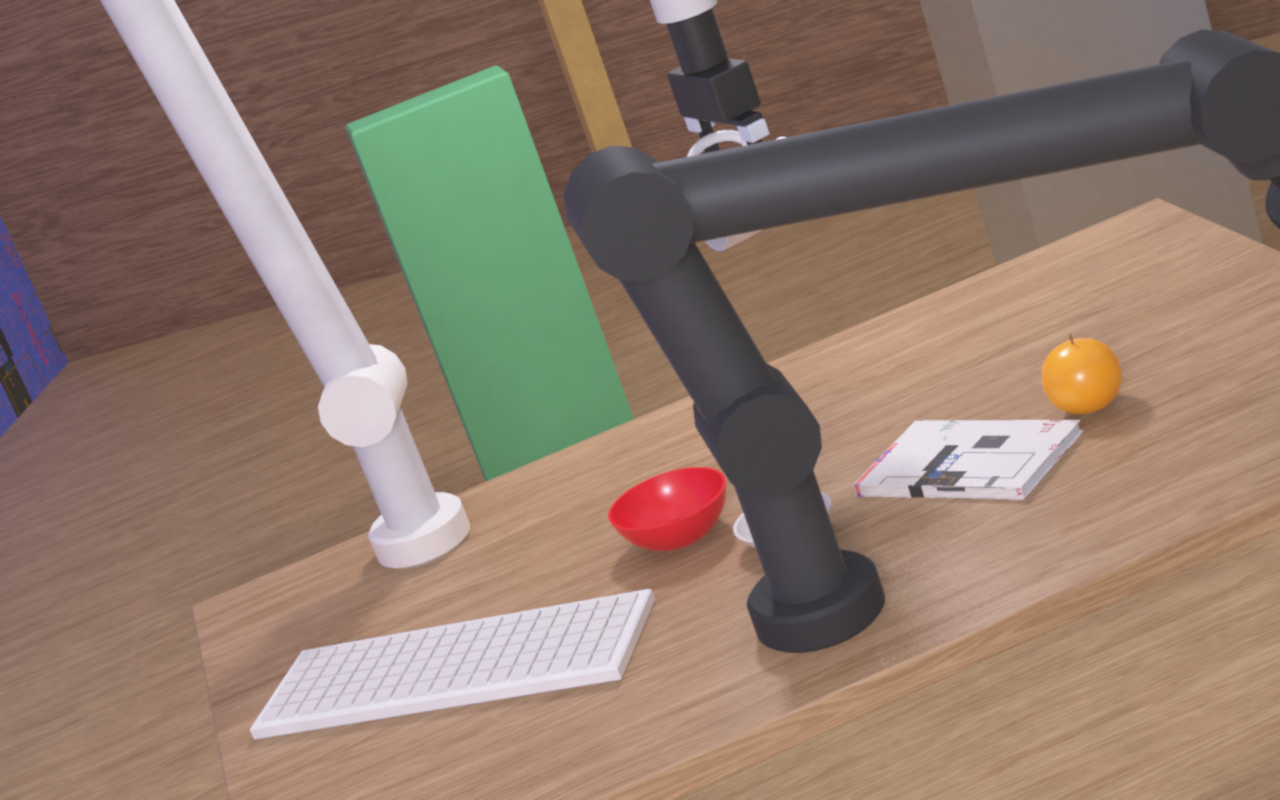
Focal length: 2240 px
[INFO] camera range to the bowl located at [670, 508]: 7.0 ft
[INFO] the book located at [969, 459] depth: 6.6 ft
[INFO] distance from camera to pixel [603, 151]: 5.7 ft
[INFO] line length the book located at [969, 459] to the bowl located at [670, 508]: 1.0 ft
[INFO] the keyboard located at [457, 665] z-depth: 6.5 ft
[INFO] spatial distance pixel [508, 118] to the keyboard located at [457, 665]: 4.3 ft
[INFO] pixel [508, 118] distance from viewpoint: 10.2 ft
